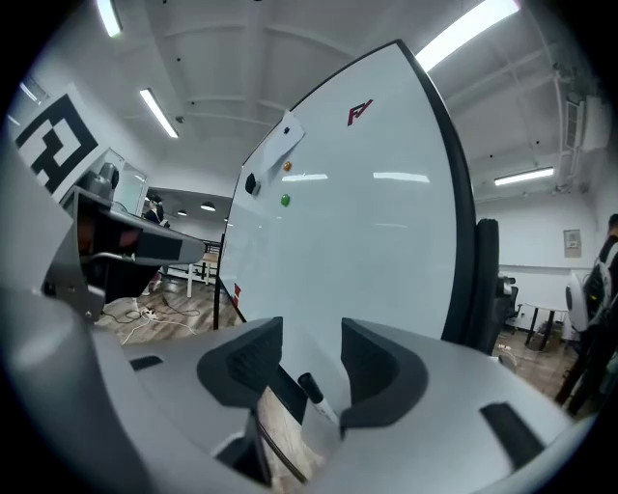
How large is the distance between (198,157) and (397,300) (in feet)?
17.087

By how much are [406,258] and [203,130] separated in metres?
5.149

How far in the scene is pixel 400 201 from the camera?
160mm

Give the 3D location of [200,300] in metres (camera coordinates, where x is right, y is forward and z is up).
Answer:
(-2.441, 2.659, -1.190)

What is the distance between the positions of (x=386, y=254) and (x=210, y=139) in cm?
528.2

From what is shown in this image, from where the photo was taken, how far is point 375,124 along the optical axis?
198mm

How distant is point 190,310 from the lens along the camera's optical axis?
2.219 m

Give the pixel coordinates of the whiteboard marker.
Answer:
(316,394)

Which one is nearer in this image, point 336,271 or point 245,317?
point 336,271

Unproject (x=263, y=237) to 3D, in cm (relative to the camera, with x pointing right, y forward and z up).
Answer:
(-15.0, 44.1, 2.7)

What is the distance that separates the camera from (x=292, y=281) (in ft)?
0.969

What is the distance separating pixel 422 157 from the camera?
0.141 meters

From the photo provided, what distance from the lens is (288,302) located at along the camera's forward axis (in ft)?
0.964

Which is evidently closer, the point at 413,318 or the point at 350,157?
the point at 413,318

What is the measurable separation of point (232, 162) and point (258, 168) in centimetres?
401.4

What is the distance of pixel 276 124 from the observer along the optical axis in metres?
0.624

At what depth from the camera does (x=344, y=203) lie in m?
0.227

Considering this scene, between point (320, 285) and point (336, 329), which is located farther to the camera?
point (320, 285)
